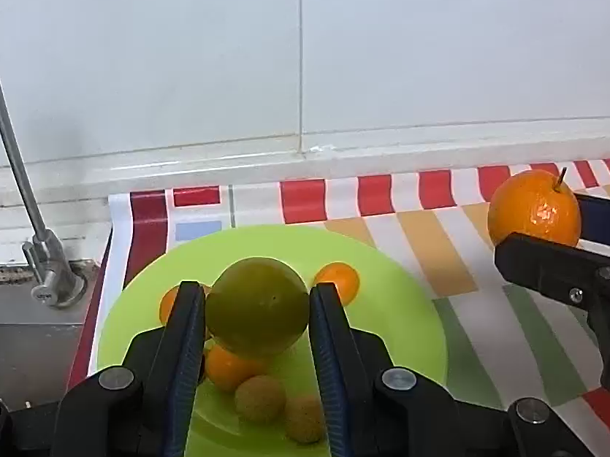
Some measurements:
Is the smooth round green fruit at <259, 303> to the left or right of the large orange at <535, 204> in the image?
left
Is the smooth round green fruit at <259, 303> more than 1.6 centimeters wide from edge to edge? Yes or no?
yes
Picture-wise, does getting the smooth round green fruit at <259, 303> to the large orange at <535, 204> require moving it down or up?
up
